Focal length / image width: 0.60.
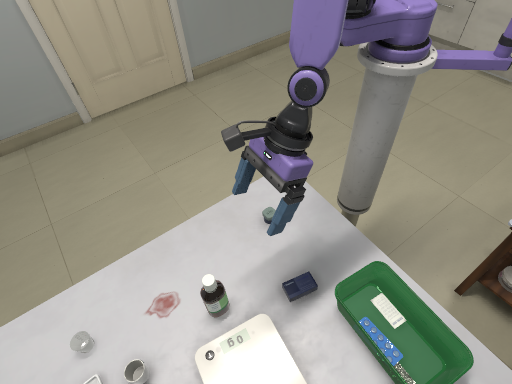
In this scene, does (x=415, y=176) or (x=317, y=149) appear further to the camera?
(x=317, y=149)

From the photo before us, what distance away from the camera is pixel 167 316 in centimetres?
69.1

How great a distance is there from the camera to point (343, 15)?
1.142 feet

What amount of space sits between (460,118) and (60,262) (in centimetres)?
250.1

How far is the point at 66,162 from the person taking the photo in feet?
6.548

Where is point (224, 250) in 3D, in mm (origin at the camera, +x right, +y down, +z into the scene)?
(-80, 148, 794)

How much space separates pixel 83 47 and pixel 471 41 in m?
2.736

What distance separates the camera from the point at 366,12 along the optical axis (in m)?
0.573

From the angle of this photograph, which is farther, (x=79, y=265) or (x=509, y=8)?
(x=509, y=8)

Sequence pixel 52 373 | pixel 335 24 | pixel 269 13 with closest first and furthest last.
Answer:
pixel 335 24
pixel 52 373
pixel 269 13

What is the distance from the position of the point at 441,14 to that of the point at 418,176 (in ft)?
5.041

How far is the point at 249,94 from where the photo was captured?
2.400 m

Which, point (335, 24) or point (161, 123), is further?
point (161, 123)

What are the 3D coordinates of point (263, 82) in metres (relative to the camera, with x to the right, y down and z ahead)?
(0.060, -0.872, 2.503)

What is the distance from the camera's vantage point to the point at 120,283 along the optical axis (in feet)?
2.460

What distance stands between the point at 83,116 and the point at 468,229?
246.5 centimetres

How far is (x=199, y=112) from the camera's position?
2.279 m

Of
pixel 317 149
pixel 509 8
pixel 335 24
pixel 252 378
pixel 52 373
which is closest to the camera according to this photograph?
pixel 335 24

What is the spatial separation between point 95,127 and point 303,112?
86.85 inches

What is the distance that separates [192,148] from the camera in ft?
6.627

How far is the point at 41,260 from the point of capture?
1531 mm

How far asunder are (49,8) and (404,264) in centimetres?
231.9

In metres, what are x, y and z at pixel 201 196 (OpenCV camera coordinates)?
(-0.303, 0.025, 1.747)
